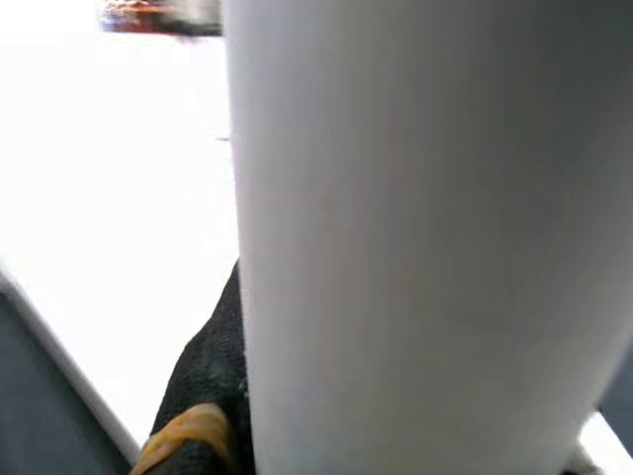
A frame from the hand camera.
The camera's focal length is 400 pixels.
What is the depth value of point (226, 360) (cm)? About 6.4 centimetres from the camera.
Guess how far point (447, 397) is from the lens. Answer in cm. I'd estimate 6.0 centimetres.
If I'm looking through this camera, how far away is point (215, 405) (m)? Its depth is about 0.062 metres.
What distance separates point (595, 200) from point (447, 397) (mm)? It's about 34 millimetres.
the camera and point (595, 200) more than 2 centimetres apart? Yes.
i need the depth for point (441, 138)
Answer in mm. 43 millimetres, roughly.
